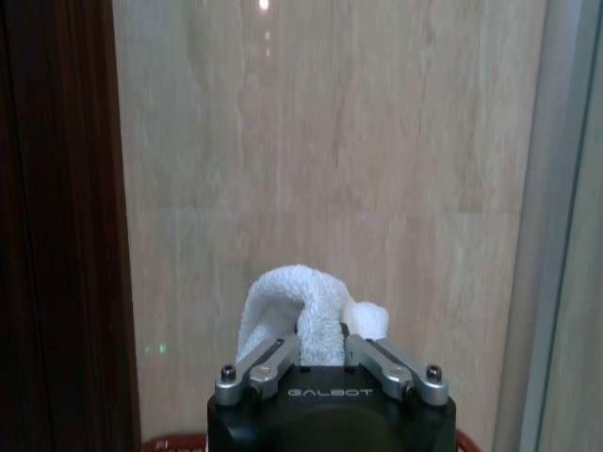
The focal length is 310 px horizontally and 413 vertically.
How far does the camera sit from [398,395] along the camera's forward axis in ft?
0.420

